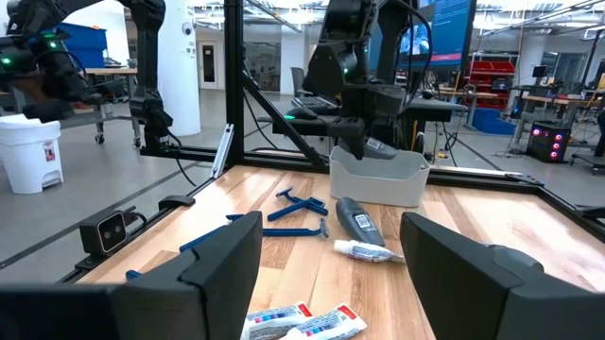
Prompt: Up or down, going by the wrist camera, to point the end effector at the small white toothpaste tube seen at column 366, row 251?
Response: Move the hand down.

Prompt: what sideways move puts the gripper in line with the small white toothpaste tube seen at column 366, row 251? Use cm.
Response: 7.4 cm right.

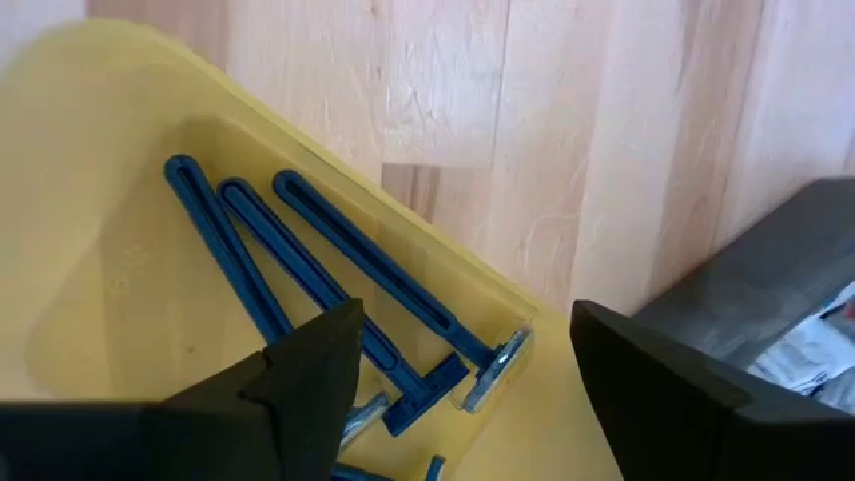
Prompt: Up or down, going by the wrist camera, to point the end effector at the yellow bin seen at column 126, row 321?
Response: Move the hand down.

Prompt: what sideways move puts the gripper in line with the yellow bin? Use cm.
Response: 11.4 cm left.

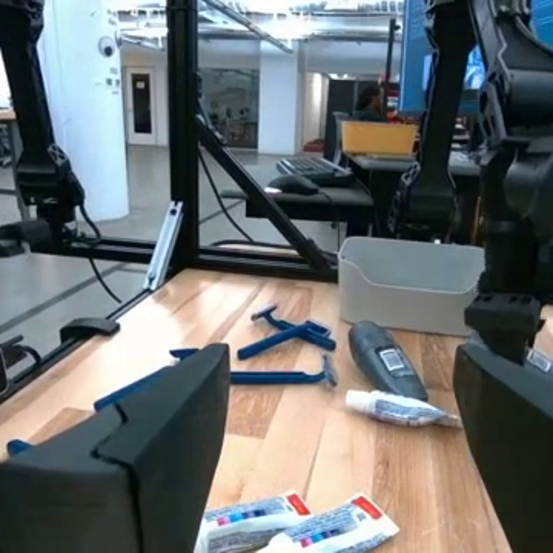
Prompt: Up or down, going by the wrist camera, to point the end effector at the small white toothpaste tube seen at column 351, row 529?
Response: Move the hand down.

Prompt: what sideways move puts the gripper in line with the small white toothpaste tube seen at column 351, row 529? Use cm.
Response: 2.2 cm right.

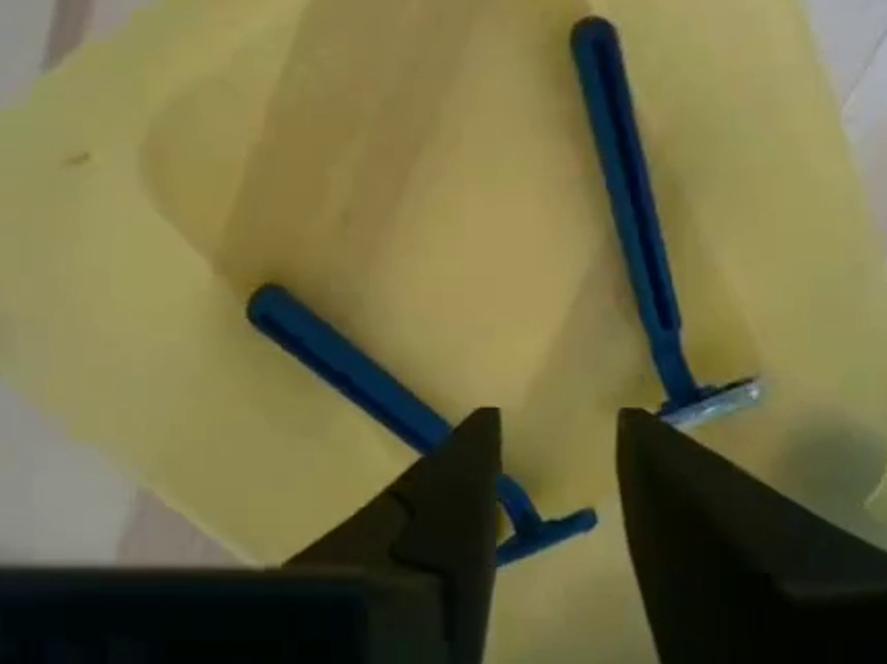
Prompt: Up or down, going by the wrist camera, to point the end effector at the yellow bin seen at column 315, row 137?
Response: Move the hand up.

Prompt: what sideways move puts the gripper in line with the yellow bin? Use cm.
Response: 5.3 cm left.

